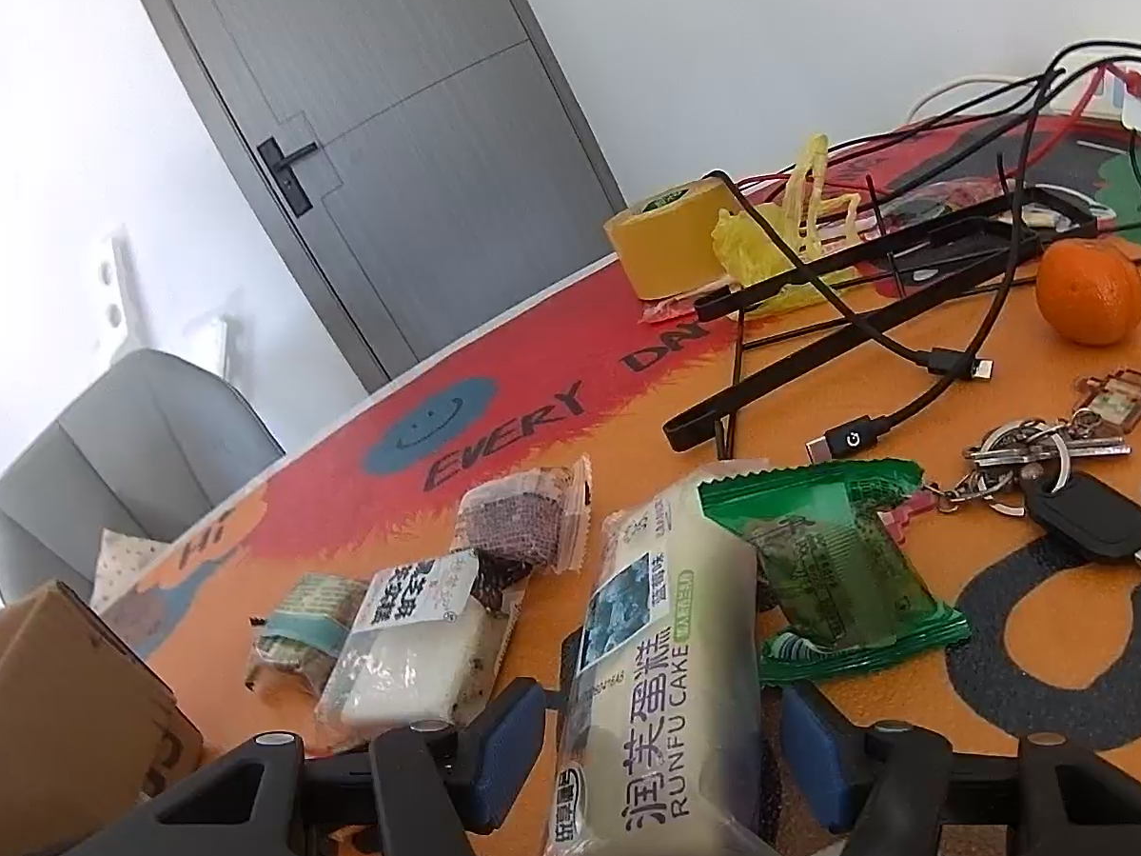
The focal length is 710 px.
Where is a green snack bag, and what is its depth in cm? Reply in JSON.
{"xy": [852, 598], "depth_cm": 15.1}
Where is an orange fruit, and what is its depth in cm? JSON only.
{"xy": [1090, 288], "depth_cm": 19.9}
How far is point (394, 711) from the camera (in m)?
0.19
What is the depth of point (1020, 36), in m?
0.43
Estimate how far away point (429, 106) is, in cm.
149.0
